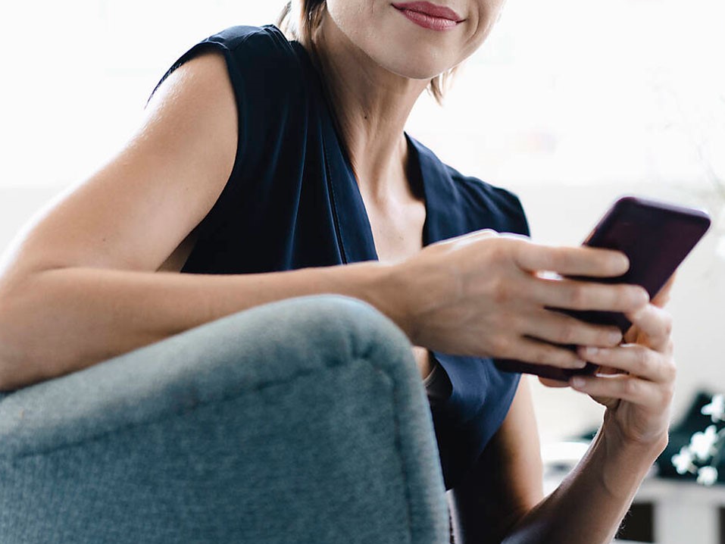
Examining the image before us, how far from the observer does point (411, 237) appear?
128 centimetres

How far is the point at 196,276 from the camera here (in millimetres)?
775

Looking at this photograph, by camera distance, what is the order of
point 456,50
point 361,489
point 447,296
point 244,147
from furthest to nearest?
point 456,50
point 244,147
point 447,296
point 361,489

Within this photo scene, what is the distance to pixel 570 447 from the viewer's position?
8.75 ft

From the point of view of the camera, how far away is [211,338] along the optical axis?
0.60 meters

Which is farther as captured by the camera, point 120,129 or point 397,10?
point 120,129

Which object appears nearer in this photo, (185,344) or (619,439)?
(185,344)

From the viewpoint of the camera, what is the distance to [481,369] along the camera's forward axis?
3.73ft

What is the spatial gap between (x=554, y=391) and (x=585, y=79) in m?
1.09

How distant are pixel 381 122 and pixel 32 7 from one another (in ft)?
9.27

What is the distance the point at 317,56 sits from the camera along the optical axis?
1.28m

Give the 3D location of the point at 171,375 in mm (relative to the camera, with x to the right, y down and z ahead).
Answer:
(-91, 49, 600)

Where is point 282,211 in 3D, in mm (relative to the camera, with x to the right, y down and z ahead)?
(-68, -52, 1065)

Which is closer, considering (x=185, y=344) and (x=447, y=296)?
(x=185, y=344)

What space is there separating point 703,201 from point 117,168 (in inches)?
118

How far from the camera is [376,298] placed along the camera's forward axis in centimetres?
76

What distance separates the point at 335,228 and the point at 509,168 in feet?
9.60

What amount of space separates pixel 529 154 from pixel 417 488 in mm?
3470

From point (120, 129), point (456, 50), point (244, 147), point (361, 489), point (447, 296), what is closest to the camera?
point (361, 489)

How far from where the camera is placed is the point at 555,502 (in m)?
1.13

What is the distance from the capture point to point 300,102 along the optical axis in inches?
42.9

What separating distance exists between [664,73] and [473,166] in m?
0.67

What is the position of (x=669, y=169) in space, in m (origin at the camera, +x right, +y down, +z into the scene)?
(0.98, -0.33, 3.92)
